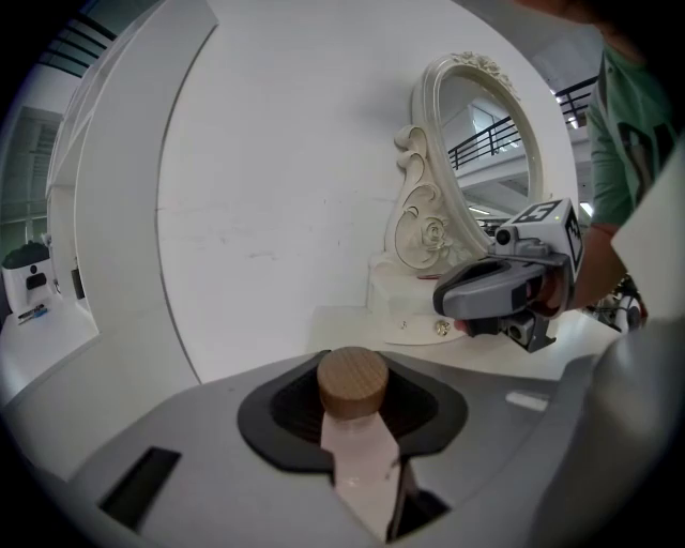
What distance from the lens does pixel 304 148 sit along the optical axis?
296mm

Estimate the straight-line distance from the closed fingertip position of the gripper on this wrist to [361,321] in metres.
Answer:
0.225

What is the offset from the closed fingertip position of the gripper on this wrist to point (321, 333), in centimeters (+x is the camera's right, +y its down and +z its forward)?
(-5.1, 6.3, 19.1)

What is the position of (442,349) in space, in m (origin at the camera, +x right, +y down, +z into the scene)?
(0.163, 0.126, 0.229)

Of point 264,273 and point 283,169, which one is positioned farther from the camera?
point 264,273

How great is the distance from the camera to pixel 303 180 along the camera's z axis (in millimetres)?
315

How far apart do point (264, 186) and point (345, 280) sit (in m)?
0.282

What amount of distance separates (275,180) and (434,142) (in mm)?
351

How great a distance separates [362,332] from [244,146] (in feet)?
1.596

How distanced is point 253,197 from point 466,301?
41.3 cm

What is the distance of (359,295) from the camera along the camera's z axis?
386mm

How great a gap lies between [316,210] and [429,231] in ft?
0.803

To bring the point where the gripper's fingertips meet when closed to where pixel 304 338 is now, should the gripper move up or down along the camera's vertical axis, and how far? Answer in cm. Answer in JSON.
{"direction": "down", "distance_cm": 12.1}

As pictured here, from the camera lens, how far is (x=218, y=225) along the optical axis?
324 millimetres

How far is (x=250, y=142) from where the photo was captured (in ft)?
0.925

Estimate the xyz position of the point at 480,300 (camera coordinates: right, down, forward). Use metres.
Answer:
(0.109, 0.021, 0.106)

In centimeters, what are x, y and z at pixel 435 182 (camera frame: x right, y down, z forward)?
(19.1, -19.2, 28.7)

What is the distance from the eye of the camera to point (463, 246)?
33.1 centimetres

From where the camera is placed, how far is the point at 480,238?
315 mm

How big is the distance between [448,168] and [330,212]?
0.277 metres

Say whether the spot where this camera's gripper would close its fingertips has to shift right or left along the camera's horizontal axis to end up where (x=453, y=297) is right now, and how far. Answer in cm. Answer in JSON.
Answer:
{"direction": "right", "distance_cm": 8.3}

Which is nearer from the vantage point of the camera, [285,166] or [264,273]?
[285,166]

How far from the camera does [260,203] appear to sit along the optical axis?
1.053ft

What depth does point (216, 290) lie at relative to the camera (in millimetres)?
363
